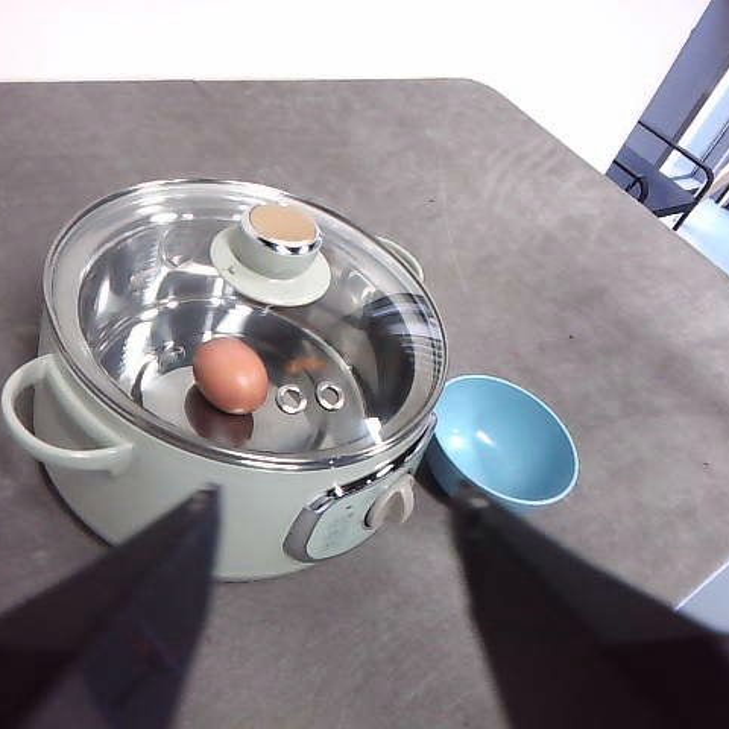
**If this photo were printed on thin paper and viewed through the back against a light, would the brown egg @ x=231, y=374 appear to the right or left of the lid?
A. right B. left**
A

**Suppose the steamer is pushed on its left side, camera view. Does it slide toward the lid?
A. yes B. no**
A

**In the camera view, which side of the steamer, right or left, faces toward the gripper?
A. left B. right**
B

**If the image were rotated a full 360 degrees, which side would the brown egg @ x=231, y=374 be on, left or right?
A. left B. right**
A

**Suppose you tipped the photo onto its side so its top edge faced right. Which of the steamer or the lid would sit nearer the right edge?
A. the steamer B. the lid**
B

